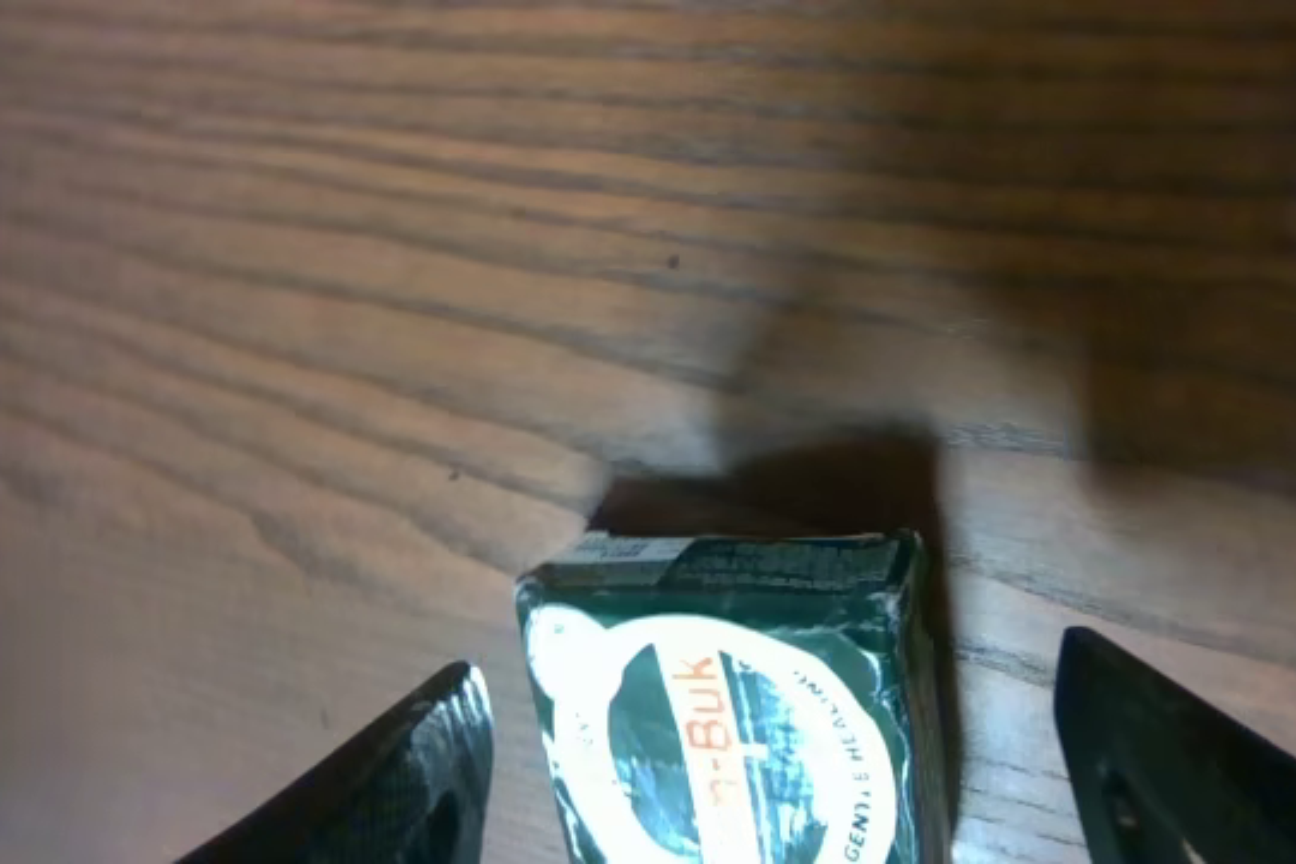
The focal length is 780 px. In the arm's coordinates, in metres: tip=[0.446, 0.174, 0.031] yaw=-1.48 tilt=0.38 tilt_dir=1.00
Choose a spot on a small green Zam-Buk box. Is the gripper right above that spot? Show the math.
Small green Zam-Buk box: at (733, 651)
Spot straight below the gripper: (777, 662)
Error right in the image ≈ -0.007 m
Error up in the image ≈ 0.001 m
Image right, in the arm's axes = (cos(yaw), sin(yaw)) = (cos(-1.48), sin(-1.48)) = (0.091, -0.996)
Image up, in the arm's axes = (-sin(yaw), cos(yaw)) = (0.996, 0.091)
Move = error right × image right + error up × image up = -0.007 × (0.091, -0.996) + 0.001 × (0.996, 0.091) = (0.000, 0.007) m
Target = tip + move = (0.446, 0.174) + (0.000, 0.007) = (0.446, 0.181) m
Length of the move = √(0.000² + 0.007²) = 0.007 m
Lined up (within 0.02 m)? 0.007 < 0.02, so yes
